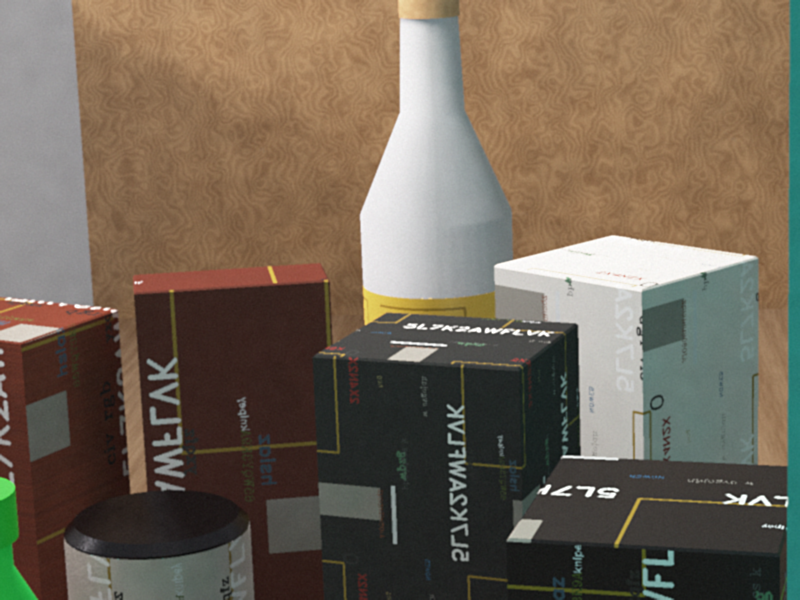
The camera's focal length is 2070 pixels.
Input: checking depth order, the spot at pixel (202, 169) or the spot at pixel (720, 417) nearer the camera?
Output: spot at pixel (720, 417)
Input: is the spot at pixel (232, 473) further away than 200 centimeters from cam
Yes or no?
Output: no
Input: What distance is the spot at pixel (262, 535) from the camera at in cm? Number only.
Output: 93.8
Input: In the actual world, the spot at pixel (262, 535) is how far from the spot at pixel (220, 598) in cm? Number only.
Output: 13.0
Input: Find the depth of the spot at pixel (220, 598). Measure in cm. Number only.
Output: 80.8
Input: how far is the spot at pixel (649, 432) from the spot at pixel (720, 417) in real life
Measure in cm. Number only.
Output: 4.6
Input: Estimate how far from the lens the spot at pixel (649, 432) is. Measure in cm. Number only.
Output: 81.9
